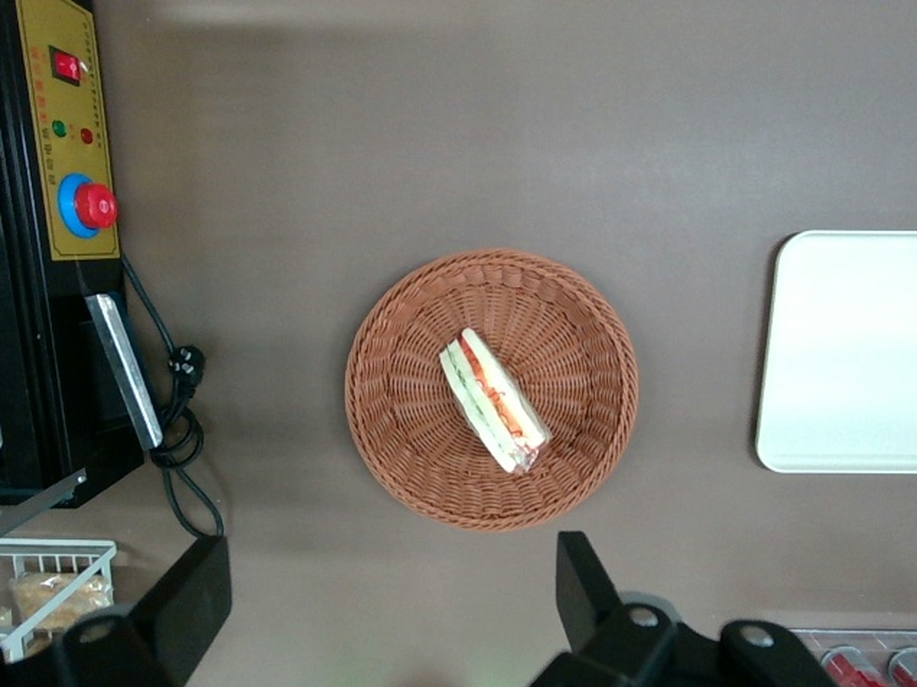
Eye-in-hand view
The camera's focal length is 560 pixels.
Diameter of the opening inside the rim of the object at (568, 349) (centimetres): 27.6
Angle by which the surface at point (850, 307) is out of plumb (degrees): 90
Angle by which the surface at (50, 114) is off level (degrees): 88
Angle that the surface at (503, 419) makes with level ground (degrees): 39
